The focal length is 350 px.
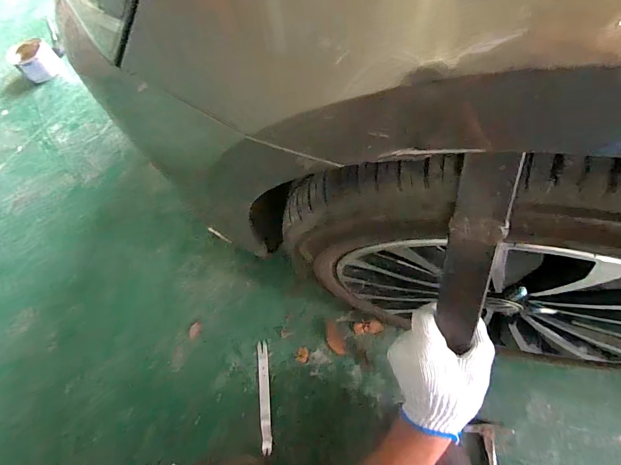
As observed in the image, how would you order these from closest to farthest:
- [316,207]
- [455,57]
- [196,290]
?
[455,57] < [316,207] < [196,290]

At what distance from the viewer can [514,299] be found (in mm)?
480

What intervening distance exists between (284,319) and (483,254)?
63.8 centimetres

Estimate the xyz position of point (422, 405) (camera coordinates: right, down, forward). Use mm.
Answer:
(112, 172, 344)

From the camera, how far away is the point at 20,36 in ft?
4.802

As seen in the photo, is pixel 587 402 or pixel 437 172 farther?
pixel 587 402

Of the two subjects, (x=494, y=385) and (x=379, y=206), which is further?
(x=494, y=385)

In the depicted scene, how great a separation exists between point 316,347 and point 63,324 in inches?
27.07

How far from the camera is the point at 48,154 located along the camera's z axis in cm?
115.7

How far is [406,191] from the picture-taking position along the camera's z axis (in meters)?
0.302

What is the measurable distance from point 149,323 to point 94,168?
0.574 metres

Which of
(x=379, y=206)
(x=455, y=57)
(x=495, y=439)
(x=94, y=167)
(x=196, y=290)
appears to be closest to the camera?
(x=455, y=57)

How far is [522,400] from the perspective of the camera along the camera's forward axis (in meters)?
0.729

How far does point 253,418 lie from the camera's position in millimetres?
779

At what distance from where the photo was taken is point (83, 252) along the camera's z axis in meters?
1.034

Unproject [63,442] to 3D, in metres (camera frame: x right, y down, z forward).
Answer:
(-0.579, 0.492, 0.813)

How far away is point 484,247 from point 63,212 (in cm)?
123.1

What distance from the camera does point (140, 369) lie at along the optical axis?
0.860 metres

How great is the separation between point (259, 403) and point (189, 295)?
1.088ft

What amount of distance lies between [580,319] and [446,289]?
0.948ft

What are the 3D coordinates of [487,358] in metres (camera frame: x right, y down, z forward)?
(0.174, 0.125, 0.340)

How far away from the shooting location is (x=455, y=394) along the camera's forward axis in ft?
1.080

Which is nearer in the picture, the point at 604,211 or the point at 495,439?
the point at 604,211
